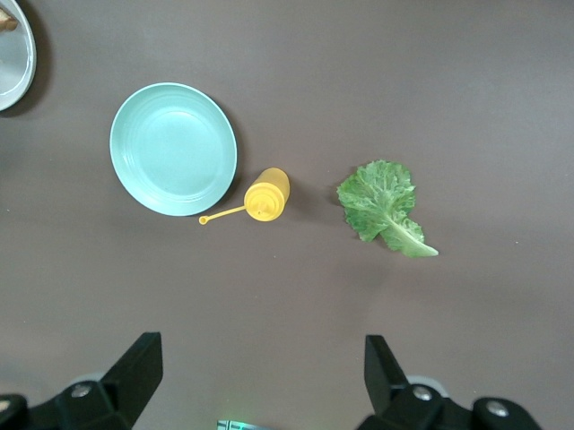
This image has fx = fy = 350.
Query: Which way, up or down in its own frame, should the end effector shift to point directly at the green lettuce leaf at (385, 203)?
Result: For pointing at the green lettuce leaf at (385, 203), the required vertical shift in the tool frame is up.
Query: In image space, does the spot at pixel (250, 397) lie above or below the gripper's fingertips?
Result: In the camera image, the spot at pixel (250, 397) is below the gripper's fingertips.
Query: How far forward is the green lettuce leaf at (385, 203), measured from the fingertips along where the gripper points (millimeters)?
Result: About 359 mm.
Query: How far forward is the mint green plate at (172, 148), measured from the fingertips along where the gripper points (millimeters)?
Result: About 394 mm.
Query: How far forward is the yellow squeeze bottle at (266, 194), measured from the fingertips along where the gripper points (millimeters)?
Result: About 246 mm.
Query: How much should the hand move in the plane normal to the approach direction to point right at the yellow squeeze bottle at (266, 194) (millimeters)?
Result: It's 13 mm to the left and 57 mm up in the gripper's frame.
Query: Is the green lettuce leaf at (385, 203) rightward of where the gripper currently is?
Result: Yes
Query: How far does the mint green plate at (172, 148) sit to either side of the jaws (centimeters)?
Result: 16.7 cm to the left, approximately.
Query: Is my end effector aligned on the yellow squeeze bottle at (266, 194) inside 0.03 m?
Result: No
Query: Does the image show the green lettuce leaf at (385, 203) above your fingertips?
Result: Yes.
